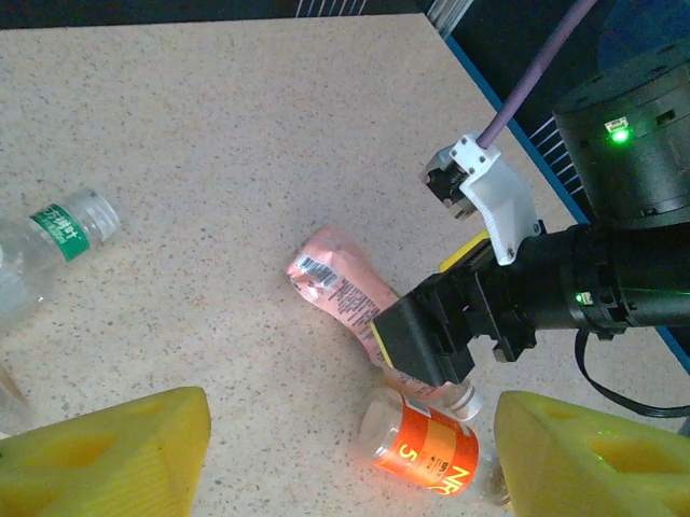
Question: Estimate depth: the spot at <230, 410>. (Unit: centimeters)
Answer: It's about 32.5 centimeters away.

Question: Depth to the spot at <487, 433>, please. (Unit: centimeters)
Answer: Looks like 40.4 centimeters.

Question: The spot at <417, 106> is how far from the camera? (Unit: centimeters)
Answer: 58.1 centimeters from the camera.

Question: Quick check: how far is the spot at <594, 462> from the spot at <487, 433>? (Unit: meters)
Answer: That's roughly 0.385 meters.

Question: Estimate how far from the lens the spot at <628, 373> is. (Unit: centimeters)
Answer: 51.9 centimeters or so.

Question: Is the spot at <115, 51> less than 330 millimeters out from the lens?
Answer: no

